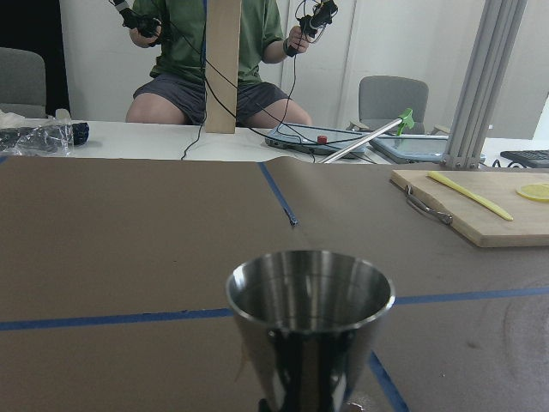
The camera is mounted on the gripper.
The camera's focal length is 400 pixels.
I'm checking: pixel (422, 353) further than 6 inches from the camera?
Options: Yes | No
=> Yes
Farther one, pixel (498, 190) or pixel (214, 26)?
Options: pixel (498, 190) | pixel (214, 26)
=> pixel (214, 26)
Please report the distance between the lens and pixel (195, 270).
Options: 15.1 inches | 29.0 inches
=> 15.1 inches
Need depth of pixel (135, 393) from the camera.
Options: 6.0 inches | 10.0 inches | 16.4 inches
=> 10.0 inches
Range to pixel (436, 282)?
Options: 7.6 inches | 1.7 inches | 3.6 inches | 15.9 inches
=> 15.9 inches
